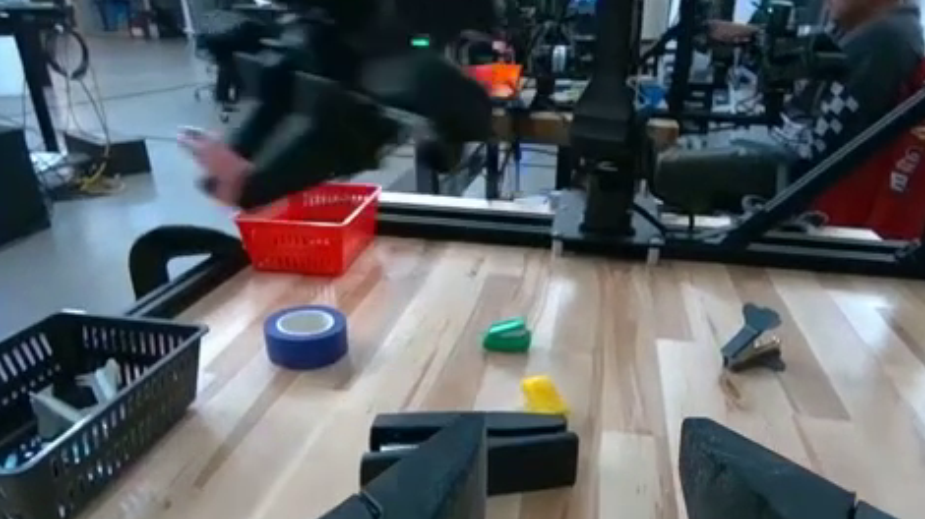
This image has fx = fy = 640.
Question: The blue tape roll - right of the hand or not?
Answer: No

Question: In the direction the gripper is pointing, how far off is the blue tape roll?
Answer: Around 35.2 centimetres

